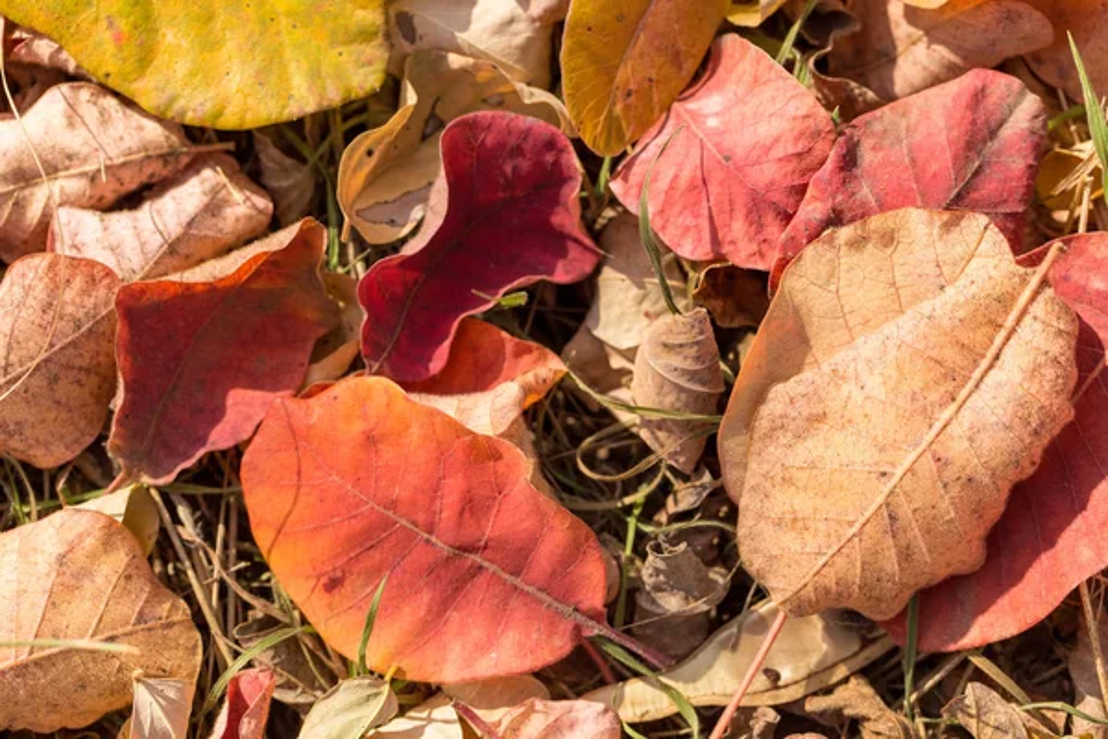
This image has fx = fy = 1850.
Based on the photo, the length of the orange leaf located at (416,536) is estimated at 5.7 centimetres.
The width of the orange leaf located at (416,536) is 3.5 centimetres.
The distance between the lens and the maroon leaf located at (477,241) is 26.6 centimetres.
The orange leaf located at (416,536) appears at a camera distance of 25.3 centimetres.
